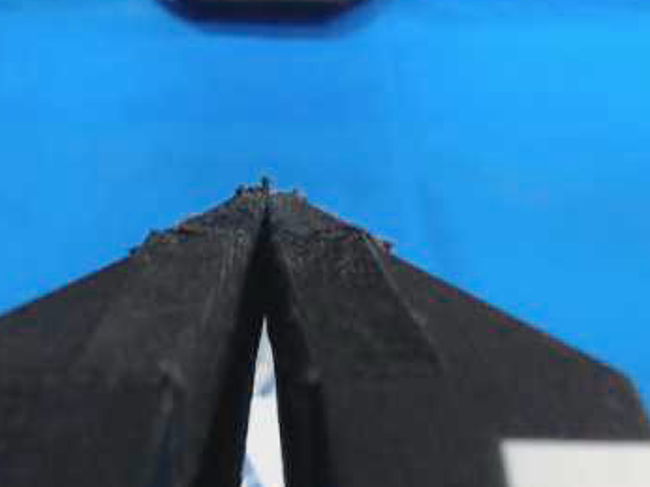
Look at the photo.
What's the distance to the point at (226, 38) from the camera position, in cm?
around 72.1 cm

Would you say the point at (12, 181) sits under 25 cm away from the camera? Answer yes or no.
no

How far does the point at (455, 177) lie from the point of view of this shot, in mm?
around 620 mm

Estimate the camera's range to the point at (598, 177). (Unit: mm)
around 626 mm

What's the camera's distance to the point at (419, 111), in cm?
around 66.6 cm

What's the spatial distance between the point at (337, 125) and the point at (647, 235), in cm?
around 17.4 cm

